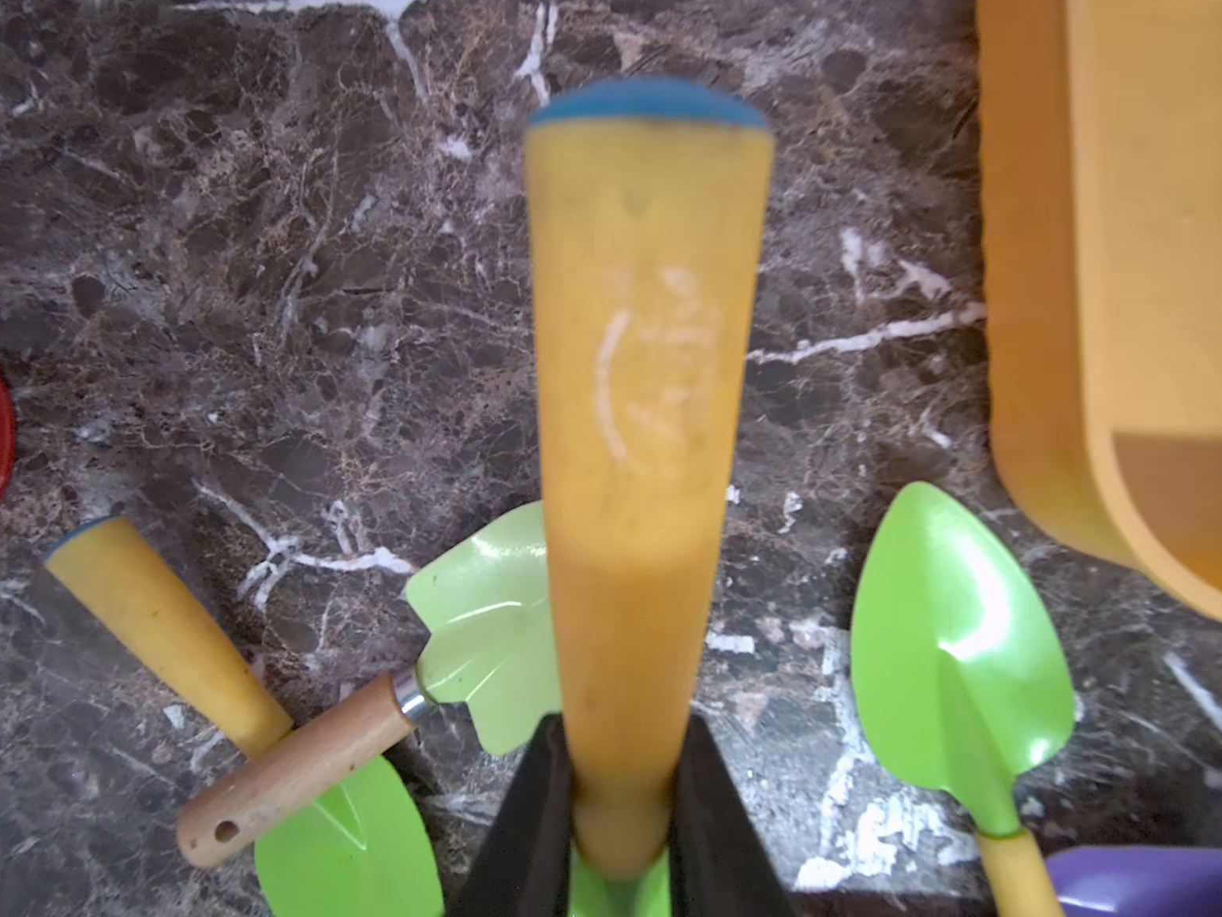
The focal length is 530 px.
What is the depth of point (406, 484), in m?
0.216
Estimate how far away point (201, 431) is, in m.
0.226
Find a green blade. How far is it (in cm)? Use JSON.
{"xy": [958, 662], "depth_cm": 19.1}
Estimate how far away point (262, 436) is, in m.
0.223
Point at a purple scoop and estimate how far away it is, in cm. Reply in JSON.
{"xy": [1137, 879], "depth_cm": 17.6}
